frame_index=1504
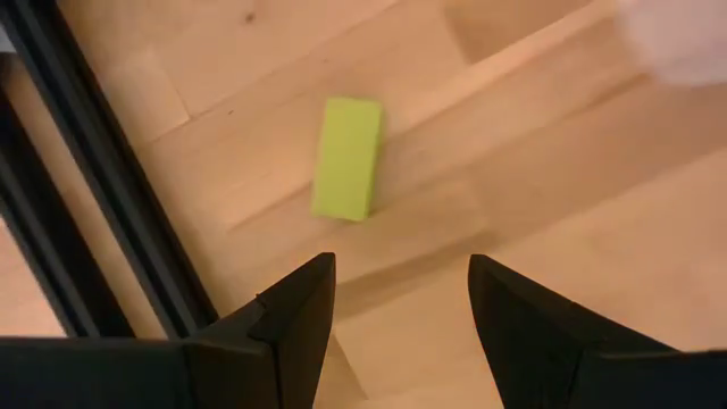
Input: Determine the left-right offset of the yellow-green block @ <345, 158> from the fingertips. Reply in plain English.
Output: Taken left-right from the claw, the yellow-green block @ <345, 158> is located 21 mm to the left.
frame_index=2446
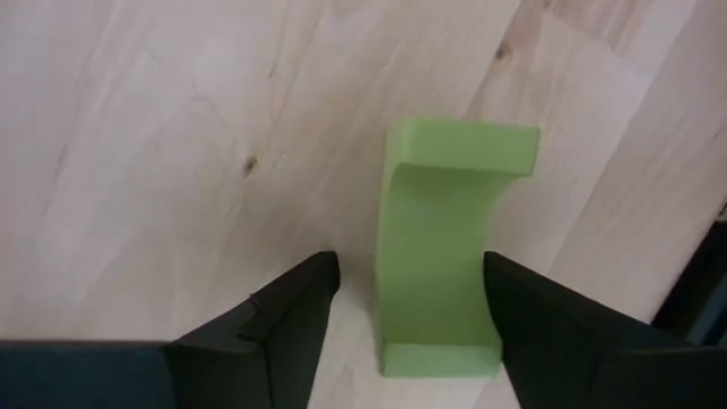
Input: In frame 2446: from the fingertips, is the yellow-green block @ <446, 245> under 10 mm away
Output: no
